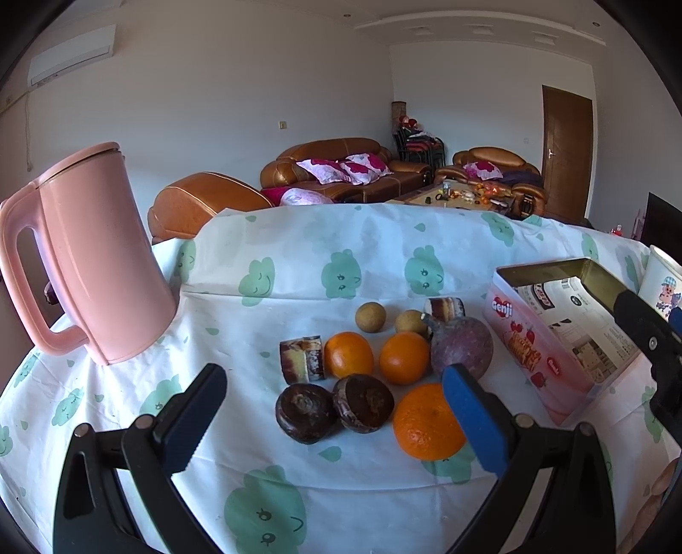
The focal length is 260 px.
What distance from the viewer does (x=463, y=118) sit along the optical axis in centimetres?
308.4

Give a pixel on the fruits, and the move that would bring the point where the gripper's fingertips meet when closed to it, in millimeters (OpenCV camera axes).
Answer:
(366, 362), offset (23, 13, 42)

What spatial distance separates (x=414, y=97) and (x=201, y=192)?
13.762ft

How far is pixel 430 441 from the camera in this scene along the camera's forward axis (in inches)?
4.44

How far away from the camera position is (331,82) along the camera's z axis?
8.430 feet

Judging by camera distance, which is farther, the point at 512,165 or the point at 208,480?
the point at 512,165

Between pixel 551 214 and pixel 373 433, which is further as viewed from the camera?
pixel 551 214

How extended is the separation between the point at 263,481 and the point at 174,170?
2.344 metres

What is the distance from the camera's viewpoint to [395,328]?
0.697 feet

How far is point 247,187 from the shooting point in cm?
111.5

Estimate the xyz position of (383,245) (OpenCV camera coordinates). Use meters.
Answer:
(0.057, -0.053, 0.289)

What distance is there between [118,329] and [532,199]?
3.556m

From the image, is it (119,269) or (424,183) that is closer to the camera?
(119,269)

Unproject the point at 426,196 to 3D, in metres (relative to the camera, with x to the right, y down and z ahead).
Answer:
(0.695, -0.710, 1.761)

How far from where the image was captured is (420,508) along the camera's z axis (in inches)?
3.90

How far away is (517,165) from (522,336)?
3.950 m

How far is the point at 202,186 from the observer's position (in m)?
1.044

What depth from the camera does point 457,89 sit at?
2.865 meters
